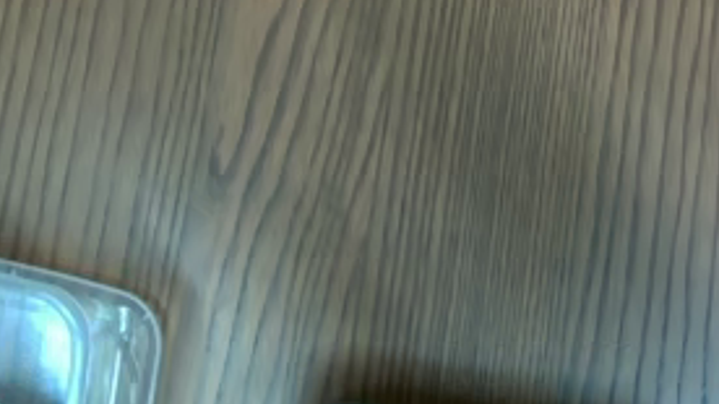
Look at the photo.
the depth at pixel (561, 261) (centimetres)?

37.4 centimetres or so.

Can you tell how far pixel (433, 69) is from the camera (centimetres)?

It's 37.7 centimetres away.

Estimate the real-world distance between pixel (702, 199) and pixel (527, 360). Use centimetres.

It comes to 10.3 centimetres.

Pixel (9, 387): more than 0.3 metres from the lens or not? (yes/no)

yes

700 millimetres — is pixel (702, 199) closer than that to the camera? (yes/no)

yes

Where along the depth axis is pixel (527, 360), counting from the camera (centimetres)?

37.1 centimetres, roughly.

